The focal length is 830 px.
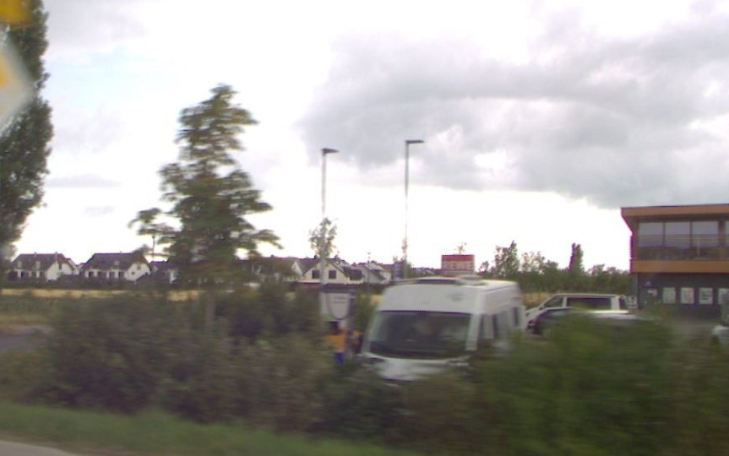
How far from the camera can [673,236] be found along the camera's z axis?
227ft

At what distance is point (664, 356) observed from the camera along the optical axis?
9741mm

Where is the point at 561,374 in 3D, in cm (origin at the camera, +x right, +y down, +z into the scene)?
(210, 156, 965)

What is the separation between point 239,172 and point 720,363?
7.68 meters

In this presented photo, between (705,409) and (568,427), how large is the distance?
1.34 metres

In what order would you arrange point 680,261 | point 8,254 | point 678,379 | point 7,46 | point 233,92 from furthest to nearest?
point 680,261 > point 8,254 > point 233,92 > point 678,379 > point 7,46

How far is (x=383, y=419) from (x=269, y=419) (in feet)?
5.70

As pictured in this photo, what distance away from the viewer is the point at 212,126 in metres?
13.2

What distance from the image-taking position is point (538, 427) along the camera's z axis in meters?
9.54

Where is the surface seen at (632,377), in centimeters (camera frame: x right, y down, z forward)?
(285, 158, 976)

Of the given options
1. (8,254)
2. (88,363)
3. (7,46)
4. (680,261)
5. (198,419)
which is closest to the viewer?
(7,46)

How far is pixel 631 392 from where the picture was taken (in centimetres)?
989

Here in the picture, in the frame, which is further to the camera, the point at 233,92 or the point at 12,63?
the point at 233,92

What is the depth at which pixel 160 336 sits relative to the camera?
11260mm

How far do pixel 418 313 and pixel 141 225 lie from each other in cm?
533

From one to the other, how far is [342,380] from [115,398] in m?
3.62

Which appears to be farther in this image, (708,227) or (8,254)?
(708,227)

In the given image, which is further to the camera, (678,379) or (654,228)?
(654,228)

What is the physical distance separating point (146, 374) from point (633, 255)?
62836 millimetres

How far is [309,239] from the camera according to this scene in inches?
2120

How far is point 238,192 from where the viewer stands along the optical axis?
1338 centimetres

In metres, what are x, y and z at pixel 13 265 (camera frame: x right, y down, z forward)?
(-12.59, 1.25, 28.14)

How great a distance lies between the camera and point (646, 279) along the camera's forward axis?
6980 centimetres
